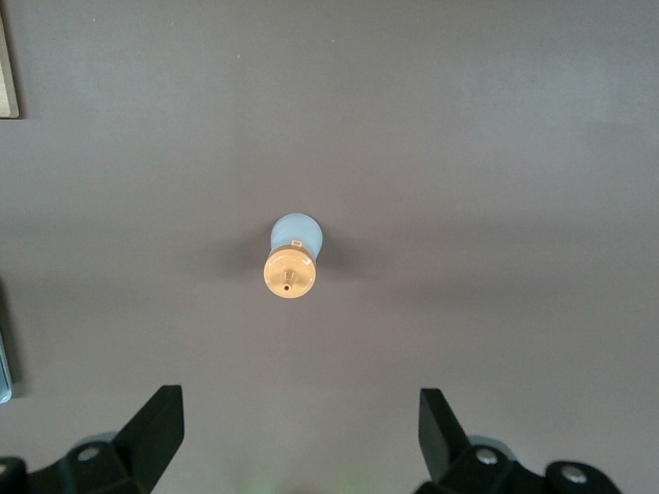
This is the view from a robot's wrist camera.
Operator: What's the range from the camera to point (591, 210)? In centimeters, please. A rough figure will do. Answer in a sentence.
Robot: Point (591, 210) has a depth from the camera of 56 cm.
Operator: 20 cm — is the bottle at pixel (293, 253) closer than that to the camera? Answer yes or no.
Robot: no
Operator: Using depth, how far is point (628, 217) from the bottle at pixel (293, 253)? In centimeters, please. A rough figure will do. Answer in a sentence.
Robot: The segment joining point (628, 217) and the bottle at pixel (293, 253) has a length of 49 cm.
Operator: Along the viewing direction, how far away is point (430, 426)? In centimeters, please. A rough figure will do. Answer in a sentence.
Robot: The distance between the lens and point (430, 426) is 13 cm.
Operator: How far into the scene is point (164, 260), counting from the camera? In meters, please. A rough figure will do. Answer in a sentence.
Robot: From the lens, point (164, 260) is about 0.57 m away.
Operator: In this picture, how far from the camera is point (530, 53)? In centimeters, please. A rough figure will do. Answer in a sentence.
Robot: The distance from the camera to point (530, 53) is 51 cm.
